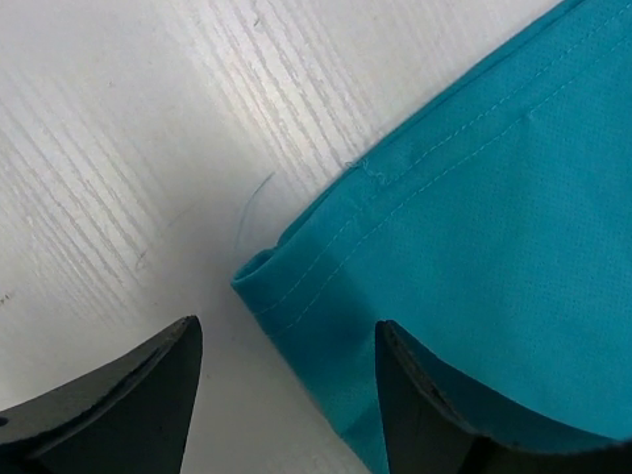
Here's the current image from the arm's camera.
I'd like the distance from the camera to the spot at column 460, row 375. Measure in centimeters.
10 centimeters

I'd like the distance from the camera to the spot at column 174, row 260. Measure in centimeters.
15 centimeters

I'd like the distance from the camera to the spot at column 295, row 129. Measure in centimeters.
15 centimeters

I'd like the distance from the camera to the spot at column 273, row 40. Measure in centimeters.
15 centimeters

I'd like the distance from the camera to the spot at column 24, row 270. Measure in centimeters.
15 centimeters

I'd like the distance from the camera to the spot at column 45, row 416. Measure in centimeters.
8 centimeters

